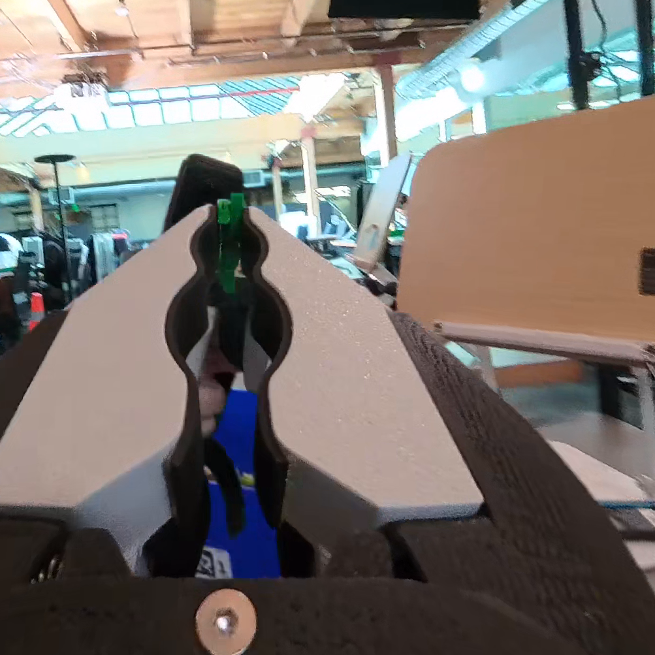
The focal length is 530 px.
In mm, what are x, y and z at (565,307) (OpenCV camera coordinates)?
(208, -26, 540)

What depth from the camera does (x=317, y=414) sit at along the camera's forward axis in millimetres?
79

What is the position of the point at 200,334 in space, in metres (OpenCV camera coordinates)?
(-0.028, 0.001, 0.109)

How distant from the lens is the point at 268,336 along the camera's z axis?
10.8cm

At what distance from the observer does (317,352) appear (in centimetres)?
9.0

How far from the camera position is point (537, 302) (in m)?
0.558

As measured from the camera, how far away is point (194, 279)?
0.101 meters

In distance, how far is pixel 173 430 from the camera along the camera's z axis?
7.3 cm

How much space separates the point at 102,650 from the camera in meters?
0.049

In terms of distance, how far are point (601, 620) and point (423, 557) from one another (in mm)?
17

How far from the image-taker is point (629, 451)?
692 millimetres

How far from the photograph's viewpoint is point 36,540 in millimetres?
60

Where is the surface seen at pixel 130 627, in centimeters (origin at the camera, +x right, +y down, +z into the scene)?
(-2.0, 2.8, 5.1)
